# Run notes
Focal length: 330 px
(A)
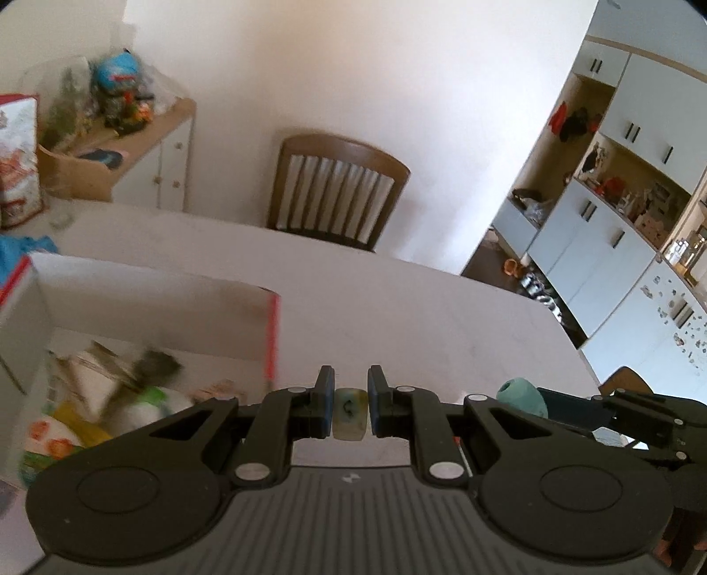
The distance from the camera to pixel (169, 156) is 758 millimeters.
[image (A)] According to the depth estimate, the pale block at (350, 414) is 123 millimeters from the camera.
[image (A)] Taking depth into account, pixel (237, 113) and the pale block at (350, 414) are 1084 millimeters apart.
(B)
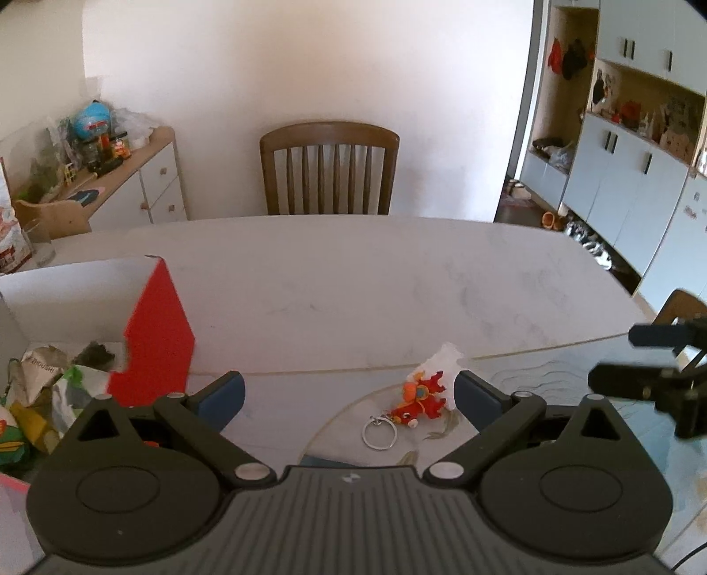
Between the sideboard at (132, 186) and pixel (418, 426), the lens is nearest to pixel (418, 426).
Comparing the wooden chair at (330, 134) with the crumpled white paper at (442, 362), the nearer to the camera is the crumpled white paper.
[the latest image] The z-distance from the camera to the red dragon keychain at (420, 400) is 260 millimeters.
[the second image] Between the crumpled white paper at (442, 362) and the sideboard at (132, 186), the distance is 818 millimeters.
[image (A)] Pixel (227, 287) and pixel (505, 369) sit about 423 millimeters from each other.
